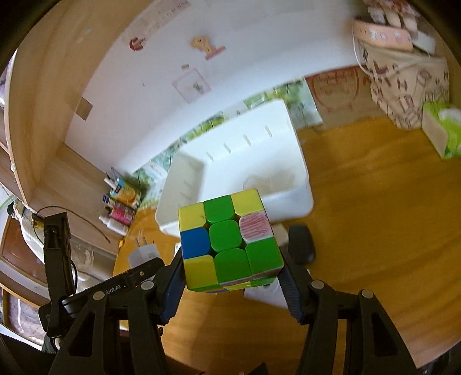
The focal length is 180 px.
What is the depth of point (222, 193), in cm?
40.3
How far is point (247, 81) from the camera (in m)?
0.321
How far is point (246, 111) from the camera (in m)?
0.388
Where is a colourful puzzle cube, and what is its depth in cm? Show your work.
Location: (231, 250)
Edge pixels: (182, 250), (273, 234)
Size in pixels = √((273 - 182)² + (250 - 234)²) = 92 px
Actual size ≈ 5.4 cm
Depth = focal length · actual size / size in pixels = 180 · 5.4 / 92 = 10.6 cm
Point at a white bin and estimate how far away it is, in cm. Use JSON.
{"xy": [255, 150], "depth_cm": 41.1}
